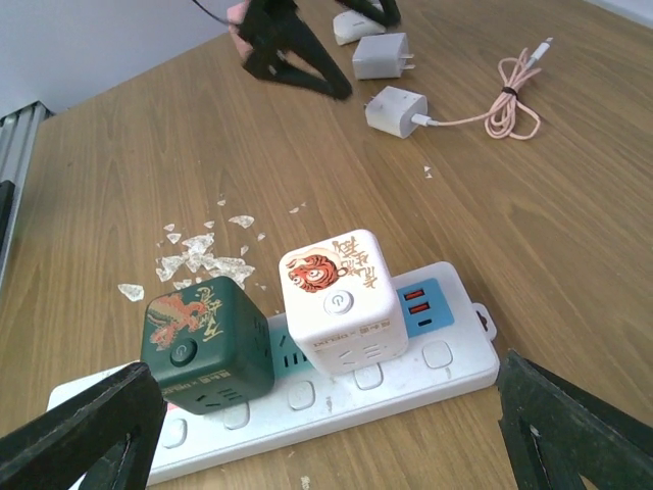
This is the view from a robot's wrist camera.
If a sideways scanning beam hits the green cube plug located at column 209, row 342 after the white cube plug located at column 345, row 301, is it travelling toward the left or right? Left.
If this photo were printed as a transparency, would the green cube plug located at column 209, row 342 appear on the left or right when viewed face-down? Right.
